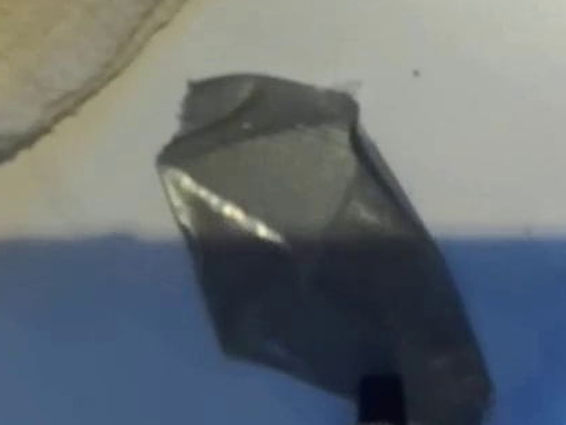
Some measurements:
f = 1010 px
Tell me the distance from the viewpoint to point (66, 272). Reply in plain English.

Around 6.5 in.

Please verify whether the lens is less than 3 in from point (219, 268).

No

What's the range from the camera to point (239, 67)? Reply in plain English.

Roughly 6.2 in from the viewpoint.

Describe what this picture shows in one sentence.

A creased, slightly shiny grey piece of material lies across a white and blue background, with a small black shape at the bottom edge and something tan in the top left corner.

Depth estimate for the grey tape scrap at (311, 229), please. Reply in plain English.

Somewhere near 6.3 in.

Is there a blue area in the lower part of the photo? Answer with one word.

Yes

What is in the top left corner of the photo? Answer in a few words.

Something tan with a darker edge

